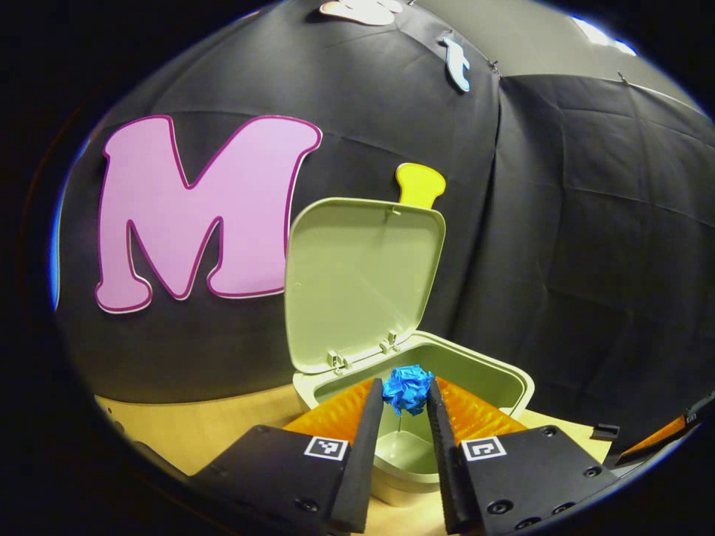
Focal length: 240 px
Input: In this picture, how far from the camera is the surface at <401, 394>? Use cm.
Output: Roughly 12.3 cm from the viewpoint.
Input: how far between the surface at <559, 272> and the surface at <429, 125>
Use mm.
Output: My estimate is 603 mm.
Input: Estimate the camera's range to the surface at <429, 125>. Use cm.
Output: 42.6 cm from the camera.
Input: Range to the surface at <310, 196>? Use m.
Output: The surface at <310, 196> sits about 0.352 m away.
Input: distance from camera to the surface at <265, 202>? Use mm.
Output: That's 312 mm.
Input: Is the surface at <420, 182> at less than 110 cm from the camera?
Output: yes
